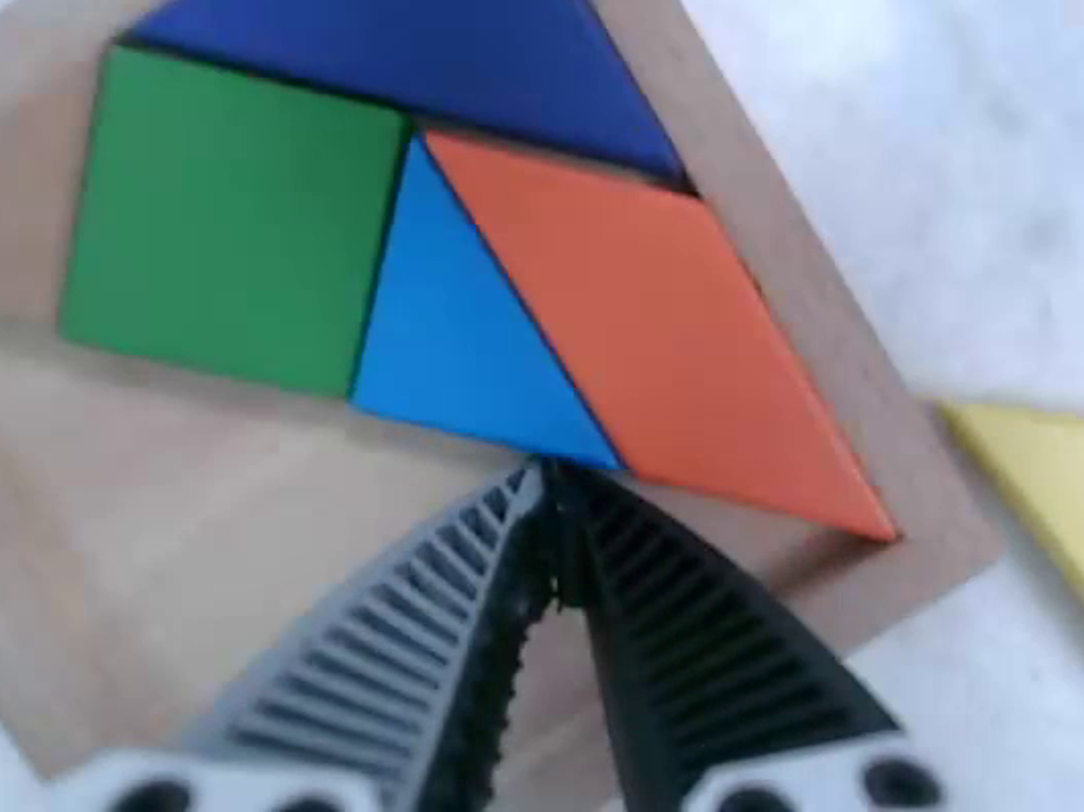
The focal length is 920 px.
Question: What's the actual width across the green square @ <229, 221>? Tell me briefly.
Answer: roughly 37 millimeters

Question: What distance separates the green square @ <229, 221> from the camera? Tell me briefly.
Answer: About 114 millimeters.

